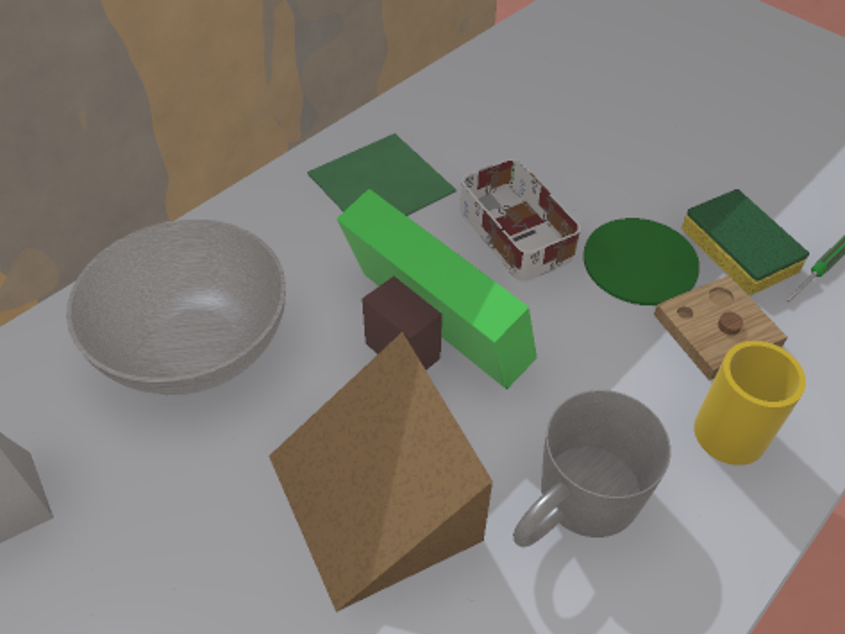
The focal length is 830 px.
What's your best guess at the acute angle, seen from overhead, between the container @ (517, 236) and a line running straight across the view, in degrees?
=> 61 degrees
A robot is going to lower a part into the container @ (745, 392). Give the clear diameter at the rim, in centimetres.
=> 4cm
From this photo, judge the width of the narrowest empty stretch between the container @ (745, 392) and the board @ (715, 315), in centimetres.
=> 2cm
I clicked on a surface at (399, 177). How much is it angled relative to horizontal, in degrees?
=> 0 degrees
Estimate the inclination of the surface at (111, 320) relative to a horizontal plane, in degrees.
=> 51 degrees
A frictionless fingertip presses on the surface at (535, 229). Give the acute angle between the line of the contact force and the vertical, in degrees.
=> 1 degree
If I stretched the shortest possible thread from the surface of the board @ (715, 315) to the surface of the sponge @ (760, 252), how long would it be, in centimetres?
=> 1cm
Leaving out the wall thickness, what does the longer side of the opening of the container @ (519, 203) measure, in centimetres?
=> 10cm
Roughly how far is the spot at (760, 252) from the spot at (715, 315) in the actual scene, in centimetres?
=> 7cm
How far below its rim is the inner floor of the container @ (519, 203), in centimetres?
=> 3cm
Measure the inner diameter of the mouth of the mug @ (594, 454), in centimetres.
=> 7cm
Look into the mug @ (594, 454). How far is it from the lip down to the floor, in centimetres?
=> 6cm
